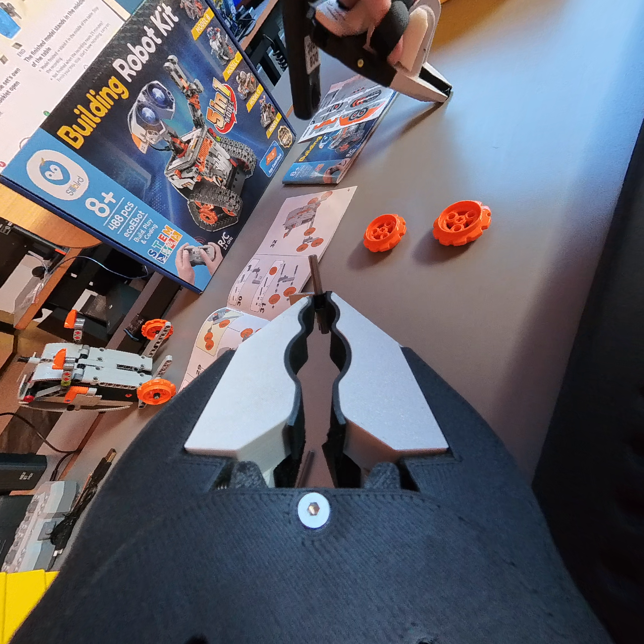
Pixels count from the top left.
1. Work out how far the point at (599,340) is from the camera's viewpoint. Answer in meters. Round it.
About 0.13m.
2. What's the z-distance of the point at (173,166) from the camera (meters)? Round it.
About 0.35m.
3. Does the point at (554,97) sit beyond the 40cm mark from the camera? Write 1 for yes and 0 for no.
0
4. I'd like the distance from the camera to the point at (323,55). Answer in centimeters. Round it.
About 59cm.
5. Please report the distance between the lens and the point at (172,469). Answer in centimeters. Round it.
About 6cm.
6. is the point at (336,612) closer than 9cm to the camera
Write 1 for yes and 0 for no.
1
